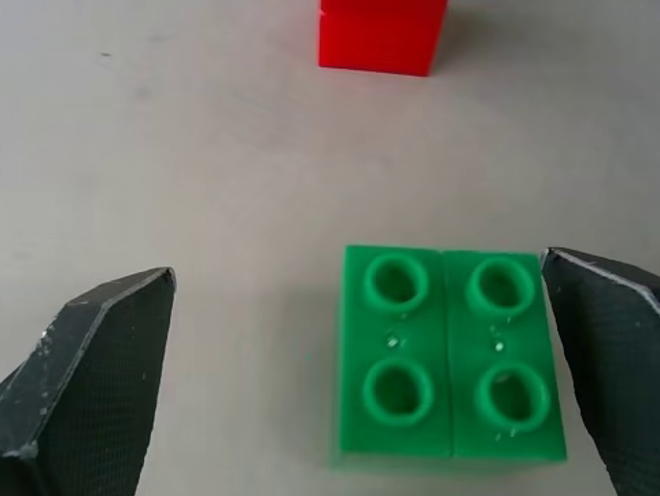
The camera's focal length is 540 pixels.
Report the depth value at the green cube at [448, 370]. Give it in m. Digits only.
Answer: 0.085
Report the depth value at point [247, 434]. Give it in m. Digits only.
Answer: 0.103
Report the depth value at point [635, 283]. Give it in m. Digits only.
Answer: 0.075
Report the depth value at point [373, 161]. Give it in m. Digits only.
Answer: 0.134
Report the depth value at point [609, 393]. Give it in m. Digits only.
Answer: 0.081
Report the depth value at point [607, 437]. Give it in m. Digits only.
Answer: 0.082
